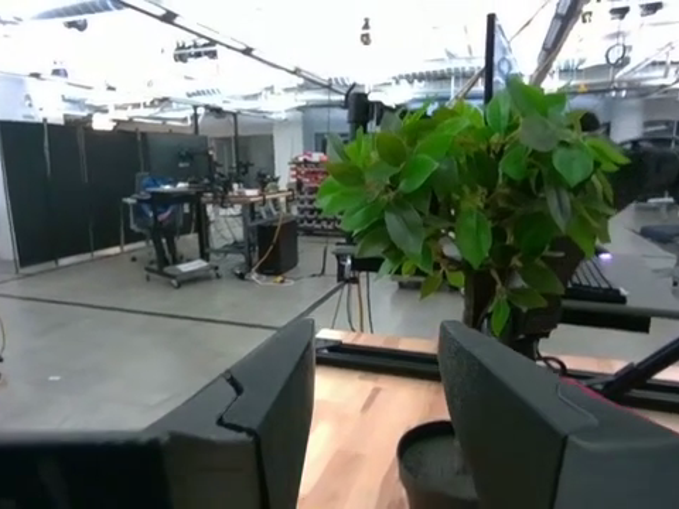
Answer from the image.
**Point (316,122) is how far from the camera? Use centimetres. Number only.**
543.0

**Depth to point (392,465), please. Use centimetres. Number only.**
62.8

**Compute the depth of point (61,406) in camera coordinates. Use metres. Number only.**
2.481

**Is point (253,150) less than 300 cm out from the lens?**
no

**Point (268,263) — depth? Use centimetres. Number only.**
491.8

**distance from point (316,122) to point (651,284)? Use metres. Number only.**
4.602

